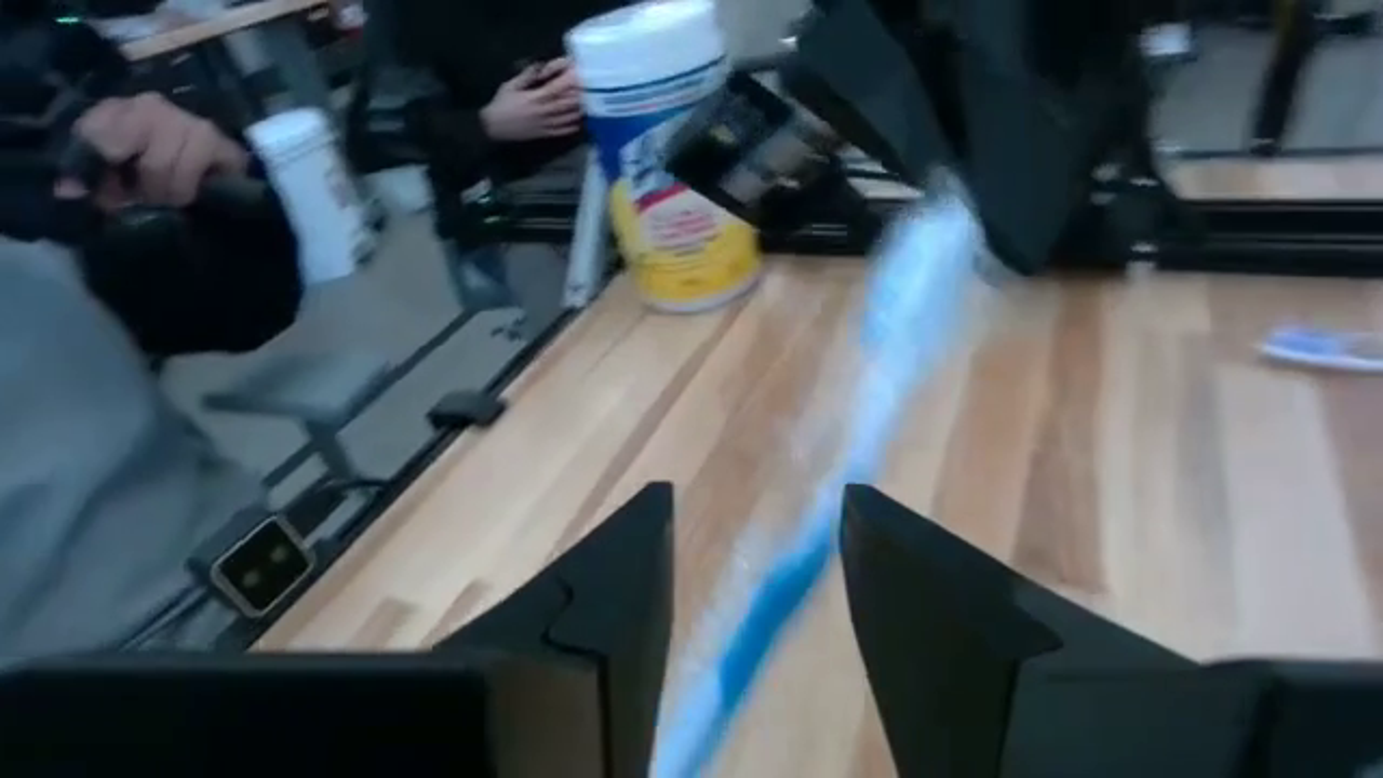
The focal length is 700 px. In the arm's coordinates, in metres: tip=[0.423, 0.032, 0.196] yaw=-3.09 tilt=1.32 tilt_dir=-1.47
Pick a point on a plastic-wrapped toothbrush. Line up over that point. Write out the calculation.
Plastic-wrapped toothbrush: at (923, 279)
Where the gripper would land: below the image
Error right in the image ≈ 0.035 m
Error up in the image ≈ 0.041 m
Image right, in the arm's axes = (cos(yaw), sin(yaw)) = (cos(-3.09), sin(-3.09)) = (-0.999, -0.052)
Image up, in the arm's axes = (-sin(yaw), cos(yaw)) = (0.052, -0.999)
Move = error right × image right + error up × image up = 0.035 × (-0.999, -0.052) + 0.041 × (0.052, -0.999) = (-0.033, -0.043) m
New position = tip + move = (0.423, 0.032) + (-0.033, -0.043) = (0.390, -0.011) m
Length of the move = √((-0.033)² + (-0.043)²) = 0.054 m
Lined up before moving (within 0.02 m)? 0.054 ≥ 0.02, so no
